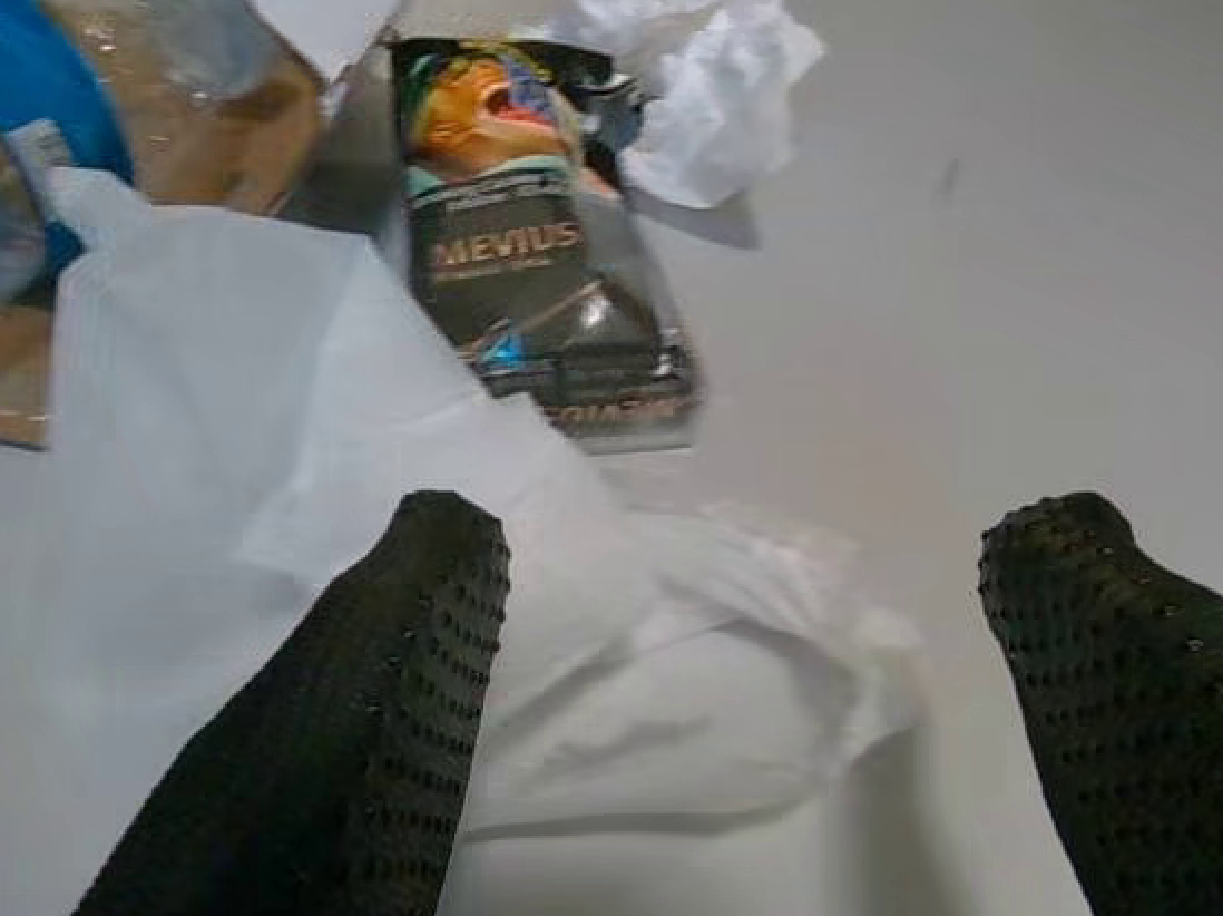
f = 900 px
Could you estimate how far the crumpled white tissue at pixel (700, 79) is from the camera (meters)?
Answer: 0.231m
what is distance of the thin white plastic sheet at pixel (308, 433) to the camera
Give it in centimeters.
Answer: 12.4cm
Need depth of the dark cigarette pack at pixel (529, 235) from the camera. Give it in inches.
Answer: 6.8in
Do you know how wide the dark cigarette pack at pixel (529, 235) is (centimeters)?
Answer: 4.8cm
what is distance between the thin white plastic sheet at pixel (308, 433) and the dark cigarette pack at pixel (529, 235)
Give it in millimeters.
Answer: 67mm
